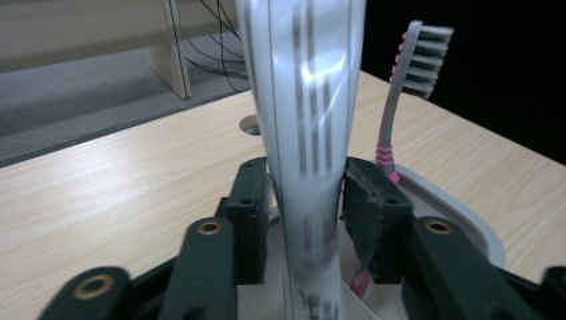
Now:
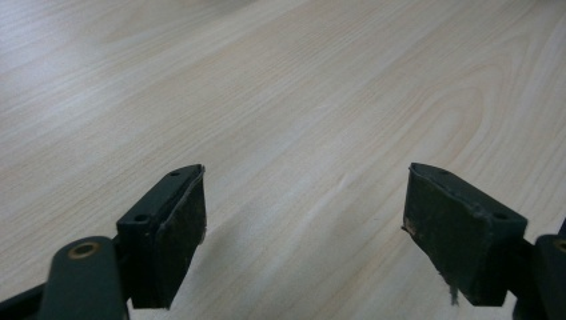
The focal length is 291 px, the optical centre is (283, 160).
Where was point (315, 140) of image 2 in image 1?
out of view
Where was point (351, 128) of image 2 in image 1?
out of view
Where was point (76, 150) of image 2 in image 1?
out of view
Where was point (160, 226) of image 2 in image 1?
on the gripper
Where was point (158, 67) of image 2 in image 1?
out of view
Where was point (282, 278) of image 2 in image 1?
out of view
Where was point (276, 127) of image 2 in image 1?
out of view
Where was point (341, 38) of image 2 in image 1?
out of view
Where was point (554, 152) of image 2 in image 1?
out of view
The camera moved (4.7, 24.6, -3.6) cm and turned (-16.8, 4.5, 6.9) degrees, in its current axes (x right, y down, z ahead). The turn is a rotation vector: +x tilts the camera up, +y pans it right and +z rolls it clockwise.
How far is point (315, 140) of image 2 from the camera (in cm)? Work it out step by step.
Same point in image 1: out of view, so can't triangulate
Depth by eye ≈ 14.4 cm
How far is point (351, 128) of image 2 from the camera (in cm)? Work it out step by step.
Same point in image 1: out of view, so can't triangulate
Depth by eye ≈ 14.9 cm
